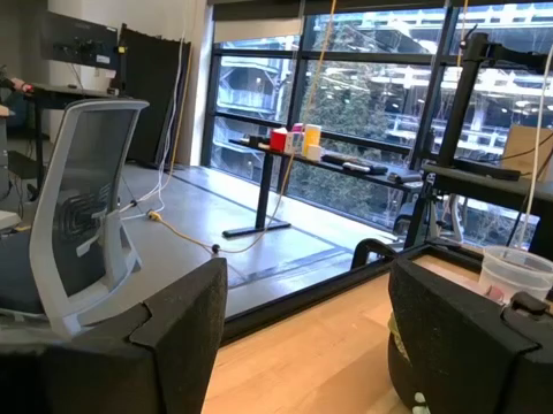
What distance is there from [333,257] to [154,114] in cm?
218.3

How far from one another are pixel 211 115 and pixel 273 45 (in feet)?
3.67

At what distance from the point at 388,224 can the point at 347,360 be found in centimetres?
297.0

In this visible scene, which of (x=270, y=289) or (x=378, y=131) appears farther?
(x=378, y=131)

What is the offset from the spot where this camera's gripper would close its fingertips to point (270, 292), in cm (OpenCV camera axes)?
(-4.7, 47.1, 202.1)

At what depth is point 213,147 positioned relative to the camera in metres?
4.43

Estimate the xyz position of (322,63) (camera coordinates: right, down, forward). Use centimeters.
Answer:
(41.8, -131.8, 343.4)

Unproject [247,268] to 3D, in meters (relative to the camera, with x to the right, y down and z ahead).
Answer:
(-0.188, 0.394, 2.382)

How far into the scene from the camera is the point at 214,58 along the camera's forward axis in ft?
14.08

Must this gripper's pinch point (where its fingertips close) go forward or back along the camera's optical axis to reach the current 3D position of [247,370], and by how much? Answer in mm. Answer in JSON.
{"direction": "forward", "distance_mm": 252}

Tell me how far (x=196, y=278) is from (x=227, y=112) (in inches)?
170.77

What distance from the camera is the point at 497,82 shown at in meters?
2.68

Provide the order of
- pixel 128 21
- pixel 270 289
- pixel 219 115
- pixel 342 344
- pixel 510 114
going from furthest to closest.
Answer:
1. pixel 219 115
2. pixel 128 21
3. pixel 510 114
4. pixel 270 289
5. pixel 342 344

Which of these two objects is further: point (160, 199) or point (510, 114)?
point (160, 199)

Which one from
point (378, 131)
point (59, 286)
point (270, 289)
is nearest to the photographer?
point (59, 286)

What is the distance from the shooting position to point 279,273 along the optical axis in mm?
2390

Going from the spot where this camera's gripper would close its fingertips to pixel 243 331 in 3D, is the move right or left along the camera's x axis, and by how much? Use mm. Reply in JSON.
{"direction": "left", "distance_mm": 48}

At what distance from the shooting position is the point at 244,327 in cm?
42.4

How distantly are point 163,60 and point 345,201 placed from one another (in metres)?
2.20

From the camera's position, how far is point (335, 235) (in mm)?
3165

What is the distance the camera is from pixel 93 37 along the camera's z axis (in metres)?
2.68

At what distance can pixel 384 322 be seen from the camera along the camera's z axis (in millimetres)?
498

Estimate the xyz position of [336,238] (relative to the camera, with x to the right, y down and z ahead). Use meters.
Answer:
(0.503, 0.264, 3.106)

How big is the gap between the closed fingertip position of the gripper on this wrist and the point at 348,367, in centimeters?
32.8

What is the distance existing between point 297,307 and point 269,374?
0.13 m

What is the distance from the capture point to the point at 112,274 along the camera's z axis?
106.3 centimetres

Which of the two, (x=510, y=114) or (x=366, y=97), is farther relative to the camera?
(x=366, y=97)
